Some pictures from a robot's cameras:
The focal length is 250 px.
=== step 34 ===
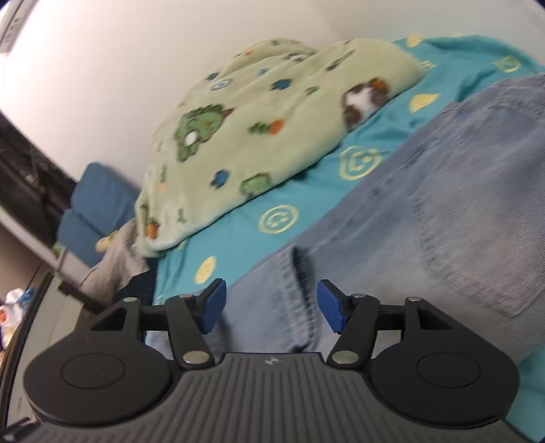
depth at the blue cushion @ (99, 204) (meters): 1.126
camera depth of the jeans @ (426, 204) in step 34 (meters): 0.176
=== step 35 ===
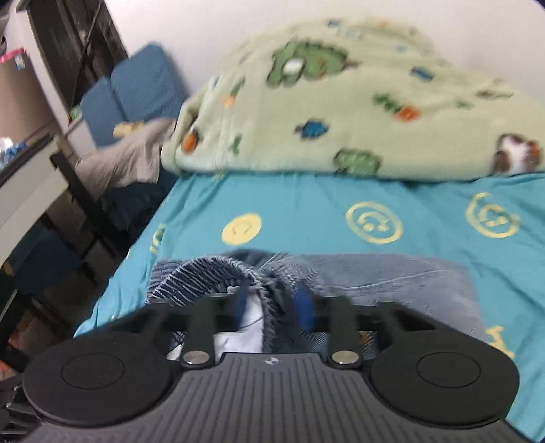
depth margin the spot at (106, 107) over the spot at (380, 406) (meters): 0.948
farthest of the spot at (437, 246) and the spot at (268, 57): spot at (268, 57)
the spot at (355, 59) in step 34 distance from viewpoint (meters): 0.412
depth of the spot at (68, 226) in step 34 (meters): 1.137
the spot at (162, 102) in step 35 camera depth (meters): 0.977
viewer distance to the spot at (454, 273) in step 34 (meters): 0.132
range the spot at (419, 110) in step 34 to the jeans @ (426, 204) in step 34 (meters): 0.210
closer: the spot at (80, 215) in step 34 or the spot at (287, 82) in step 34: spot at (287, 82) in step 34
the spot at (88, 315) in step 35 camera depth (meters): 0.943
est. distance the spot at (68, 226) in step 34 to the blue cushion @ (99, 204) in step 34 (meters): 0.295
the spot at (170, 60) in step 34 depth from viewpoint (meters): 0.888
